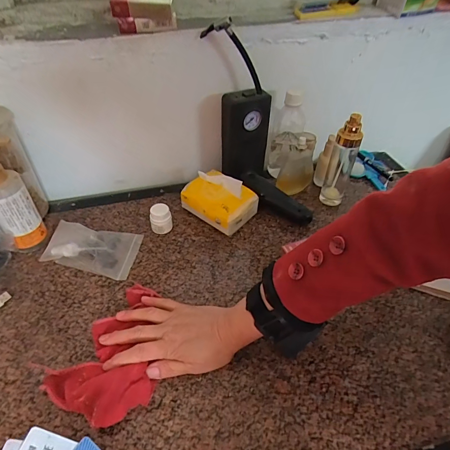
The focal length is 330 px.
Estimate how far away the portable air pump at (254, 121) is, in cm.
55.9
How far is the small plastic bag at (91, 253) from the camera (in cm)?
54.3
